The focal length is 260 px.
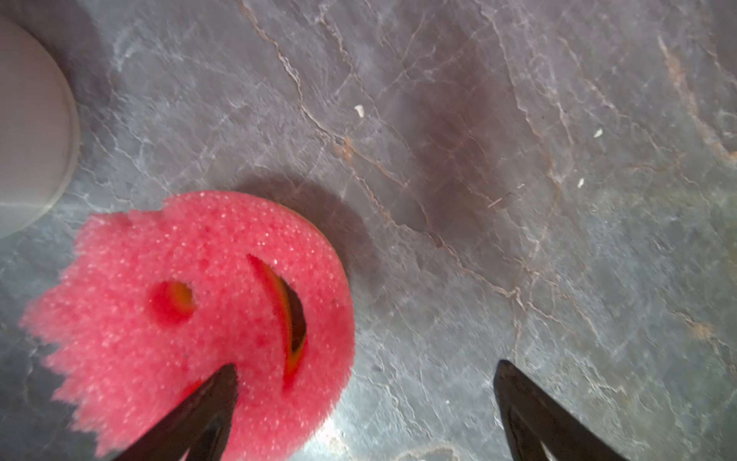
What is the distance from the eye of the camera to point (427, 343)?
0.146 m

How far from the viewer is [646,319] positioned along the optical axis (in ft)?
0.564

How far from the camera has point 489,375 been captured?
15.4cm

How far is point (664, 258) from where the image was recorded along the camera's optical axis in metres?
0.170

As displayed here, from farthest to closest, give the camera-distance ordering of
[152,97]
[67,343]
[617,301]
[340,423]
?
[617,301]
[340,423]
[152,97]
[67,343]

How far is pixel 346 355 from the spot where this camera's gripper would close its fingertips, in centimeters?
1.2

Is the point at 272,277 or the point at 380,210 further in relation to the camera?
the point at 380,210

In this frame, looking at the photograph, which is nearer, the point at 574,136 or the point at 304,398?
the point at 304,398

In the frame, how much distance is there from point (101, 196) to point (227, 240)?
2.83 inches

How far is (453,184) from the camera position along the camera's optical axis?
14.1 cm

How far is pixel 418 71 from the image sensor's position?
13.3cm

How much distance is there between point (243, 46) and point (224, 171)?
5.4cm

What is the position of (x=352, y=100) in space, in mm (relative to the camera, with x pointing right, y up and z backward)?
(-6, 59, -129)

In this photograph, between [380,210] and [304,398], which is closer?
[304,398]

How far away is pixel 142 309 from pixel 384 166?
0.113 meters

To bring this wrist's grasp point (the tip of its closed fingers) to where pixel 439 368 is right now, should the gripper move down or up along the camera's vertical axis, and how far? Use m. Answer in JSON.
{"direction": "down", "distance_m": 0.024}

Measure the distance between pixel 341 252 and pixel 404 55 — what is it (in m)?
0.099

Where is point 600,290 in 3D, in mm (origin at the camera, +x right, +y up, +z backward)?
(148, -36, -163)

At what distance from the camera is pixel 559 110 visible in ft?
0.488

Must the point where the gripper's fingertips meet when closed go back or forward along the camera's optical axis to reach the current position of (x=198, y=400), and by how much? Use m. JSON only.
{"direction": "back", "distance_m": 0.017}

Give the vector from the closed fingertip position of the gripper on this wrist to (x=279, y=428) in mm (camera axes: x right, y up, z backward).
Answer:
(-32, -20, -5)

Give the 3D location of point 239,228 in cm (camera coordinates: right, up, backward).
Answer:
(-4.6, 0.0, -9.4)

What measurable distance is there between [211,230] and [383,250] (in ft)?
0.260

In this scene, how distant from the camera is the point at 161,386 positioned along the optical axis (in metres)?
0.092

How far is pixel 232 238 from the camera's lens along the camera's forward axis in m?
0.093

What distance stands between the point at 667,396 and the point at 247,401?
27.2cm

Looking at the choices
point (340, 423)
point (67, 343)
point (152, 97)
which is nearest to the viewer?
point (67, 343)
